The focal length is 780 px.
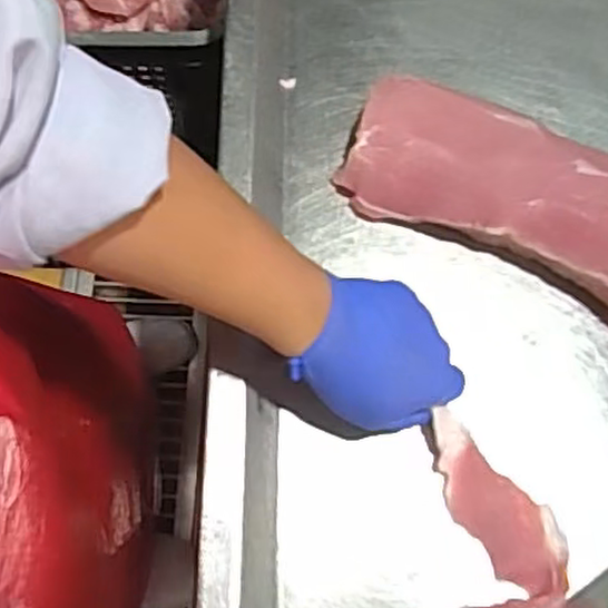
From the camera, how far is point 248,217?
428 millimetres

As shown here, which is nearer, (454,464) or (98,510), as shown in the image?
(454,464)

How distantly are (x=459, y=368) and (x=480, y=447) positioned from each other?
52 millimetres

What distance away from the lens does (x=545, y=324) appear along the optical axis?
0.582 meters

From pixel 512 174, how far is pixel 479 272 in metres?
0.078

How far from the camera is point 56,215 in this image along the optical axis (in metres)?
0.350

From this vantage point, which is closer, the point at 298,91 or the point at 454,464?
the point at 454,464

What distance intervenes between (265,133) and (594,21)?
1.020 ft

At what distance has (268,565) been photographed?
544 millimetres

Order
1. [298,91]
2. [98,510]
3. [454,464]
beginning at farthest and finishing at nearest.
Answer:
1. [98,510]
2. [298,91]
3. [454,464]

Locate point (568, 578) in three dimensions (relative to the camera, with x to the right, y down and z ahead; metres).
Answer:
(0.164, 0.167, 0.534)

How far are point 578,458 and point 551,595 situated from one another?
0.290 feet

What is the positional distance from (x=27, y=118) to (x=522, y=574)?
16.30 inches

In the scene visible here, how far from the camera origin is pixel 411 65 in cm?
63.8

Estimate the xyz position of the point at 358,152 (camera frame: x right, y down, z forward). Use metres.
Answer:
(0.040, -0.116, 0.580)

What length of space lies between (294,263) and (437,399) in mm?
147

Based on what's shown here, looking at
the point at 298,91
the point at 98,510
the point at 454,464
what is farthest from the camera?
the point at 98,510

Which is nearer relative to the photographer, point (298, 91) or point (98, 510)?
point (298, 91)

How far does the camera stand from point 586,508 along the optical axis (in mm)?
554

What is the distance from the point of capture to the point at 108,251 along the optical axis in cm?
38.8

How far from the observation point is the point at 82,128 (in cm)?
34.6

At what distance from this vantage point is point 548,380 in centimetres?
57.2

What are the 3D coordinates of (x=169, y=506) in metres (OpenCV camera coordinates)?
(-0.224, 0.324, 1.340)
